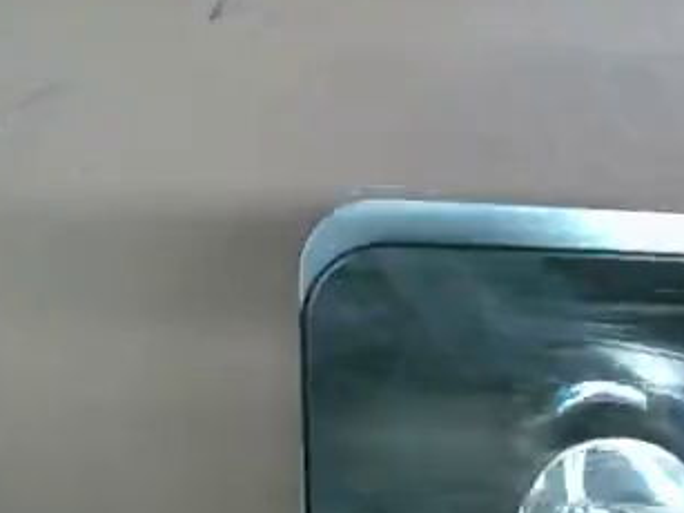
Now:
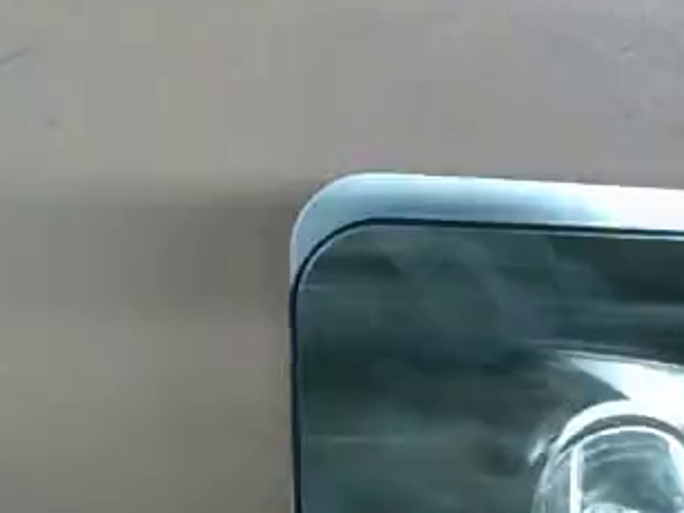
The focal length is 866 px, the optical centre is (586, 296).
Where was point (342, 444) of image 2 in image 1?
[349, 450]
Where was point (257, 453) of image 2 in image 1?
[268, 459]
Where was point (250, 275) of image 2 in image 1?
[263, 293]
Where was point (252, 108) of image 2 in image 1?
[266, 138]
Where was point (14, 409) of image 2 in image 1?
[41, 418]
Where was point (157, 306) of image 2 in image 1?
[175, 322]
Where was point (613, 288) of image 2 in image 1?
[599, 305]
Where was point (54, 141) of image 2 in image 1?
[81, 169]
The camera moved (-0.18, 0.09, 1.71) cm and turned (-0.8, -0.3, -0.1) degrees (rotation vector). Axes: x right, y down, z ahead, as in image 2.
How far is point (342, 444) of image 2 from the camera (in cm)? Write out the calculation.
Match in image 1: (349, 450)
Lens distortion: small
With the camera's turn undone = (349, 450) rotated by (0.8, 0.3, 0.1) degrees = (354, 437)
Shift in x = 354 − 342 = 12 px
Pixels from centre = 354 − 586 = -232 px
Depth = (focal length × move right − pixels from centre × move ahead) / shift = (866 × (-0.18) − (-232) × 1.71) / 12 = (-155.88 − (-396.72)) / 12 = 240.84 / 12 = 20.1 cm
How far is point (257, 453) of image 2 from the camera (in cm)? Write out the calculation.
Match in image 1: (268, 459)
Lens distortion: small
With the camera's turn undone = (268, 459) rotated by (0.8, 0.3, 0.1) degrees = (274, 446)
Shift in x = 274 − 257 = 17 px
Pixels from centre = 274 − 586 = -312 px
Depth = (focal length × move right − pixels from centre × move ahead) / shift = (866 × (-0.18) − (-312) × 1.71) / 17 = (-155.88 − (-533.52)) / 17 = 377.64 / 17 = 22.2 cm
